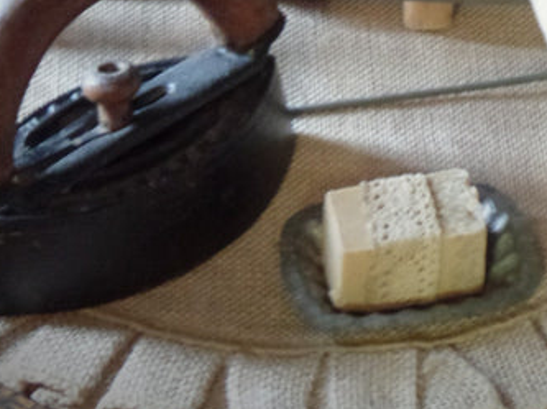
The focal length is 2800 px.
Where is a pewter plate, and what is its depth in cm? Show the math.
Pixel: (414, 319)
Edges: (289, 293), (542, 266)
Size in pixels = sqrt((542 - 289)^2 + (293 - 266)^2) = 254 px
Physical size ≈ 9.2 cm
Distance from the camera = focal length * physical size / size in pixels = 2800 * 9.2 / 254 = 101.4 cm
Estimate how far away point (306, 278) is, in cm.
100.7
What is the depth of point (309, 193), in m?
1.048
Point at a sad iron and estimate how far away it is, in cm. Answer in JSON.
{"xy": [110, 130], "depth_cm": 97.9}
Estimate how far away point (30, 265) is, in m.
0.979
